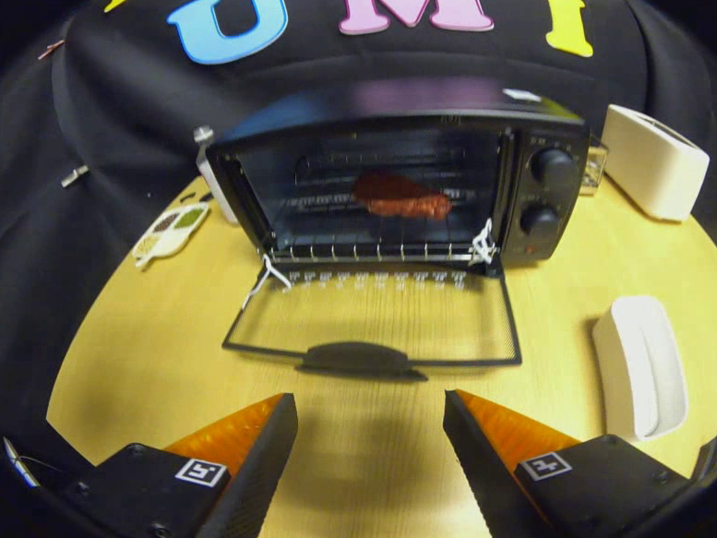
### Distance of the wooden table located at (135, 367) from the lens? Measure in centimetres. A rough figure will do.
Looks like 30cm.

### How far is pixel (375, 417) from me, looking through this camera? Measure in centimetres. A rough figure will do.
Looks like 22cm.

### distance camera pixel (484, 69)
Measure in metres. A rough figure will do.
Looks like 0.51m.

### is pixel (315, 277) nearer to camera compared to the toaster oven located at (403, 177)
nope

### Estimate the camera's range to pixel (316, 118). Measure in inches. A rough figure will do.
Roughly 9in from the viewpoint.

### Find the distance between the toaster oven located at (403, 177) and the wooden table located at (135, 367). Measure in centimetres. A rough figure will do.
I get 43cm.

